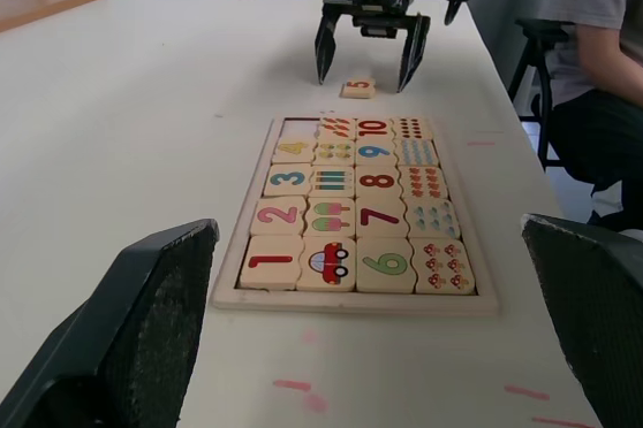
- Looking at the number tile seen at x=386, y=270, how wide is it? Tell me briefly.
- The number tile seen at x=386, y=270 is roughly 26mm across.
